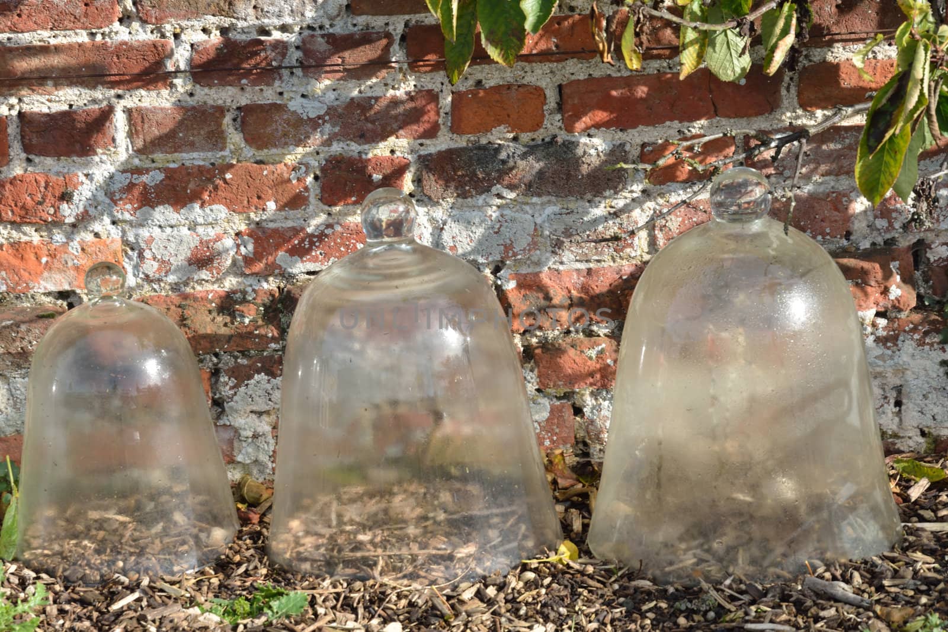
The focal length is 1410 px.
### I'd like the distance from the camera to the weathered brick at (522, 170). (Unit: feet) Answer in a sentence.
Looking through the camera, the weathered brick at (522, 170) is about 5.2 feet away.

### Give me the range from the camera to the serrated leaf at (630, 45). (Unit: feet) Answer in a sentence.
Seen from the camera, the serrated leaf at (630, 45) lies at a depth of 4.9 feet.

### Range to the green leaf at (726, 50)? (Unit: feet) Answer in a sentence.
The camera is separated from the green leaf at (726, 50) by 4.9 feet.

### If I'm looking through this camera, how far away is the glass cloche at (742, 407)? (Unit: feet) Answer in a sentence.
From where the picture was taken, the glass cloche at (742, 407) is about 4.5 feet away.

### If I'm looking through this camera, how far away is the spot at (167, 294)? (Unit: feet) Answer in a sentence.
The range from the camera to the spot at (167, 294) is 5.3 feet.

